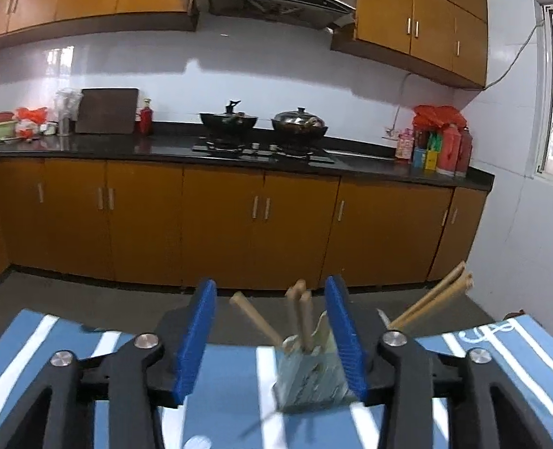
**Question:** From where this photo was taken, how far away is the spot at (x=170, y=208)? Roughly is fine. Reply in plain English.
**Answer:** Somewhere near 1.4 meters.

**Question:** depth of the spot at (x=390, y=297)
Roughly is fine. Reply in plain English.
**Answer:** The depth is 1.8 meters.

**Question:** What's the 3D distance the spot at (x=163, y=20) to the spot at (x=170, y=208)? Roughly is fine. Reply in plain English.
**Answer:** 1.1 meters

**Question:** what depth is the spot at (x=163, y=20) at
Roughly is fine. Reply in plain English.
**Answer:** Its depth is about 1.3 meters.

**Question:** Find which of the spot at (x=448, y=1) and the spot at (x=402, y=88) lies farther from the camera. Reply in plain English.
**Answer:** Probably the spot at (x=402, y=88).

